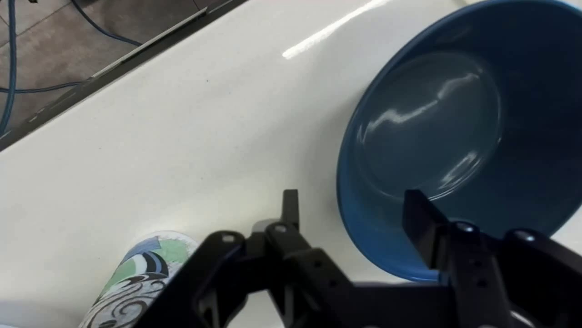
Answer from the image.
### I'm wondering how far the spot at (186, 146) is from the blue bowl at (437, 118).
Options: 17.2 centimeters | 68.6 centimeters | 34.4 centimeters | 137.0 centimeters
17.2 centimeters

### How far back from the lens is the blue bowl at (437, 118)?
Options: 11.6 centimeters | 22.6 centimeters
22.6 centimeters

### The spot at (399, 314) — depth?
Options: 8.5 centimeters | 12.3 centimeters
8.5 centimeters

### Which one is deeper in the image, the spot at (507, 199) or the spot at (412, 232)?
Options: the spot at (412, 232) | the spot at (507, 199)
the spot at (507, 199)

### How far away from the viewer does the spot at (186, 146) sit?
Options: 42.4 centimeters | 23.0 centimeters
23.0 centimeters

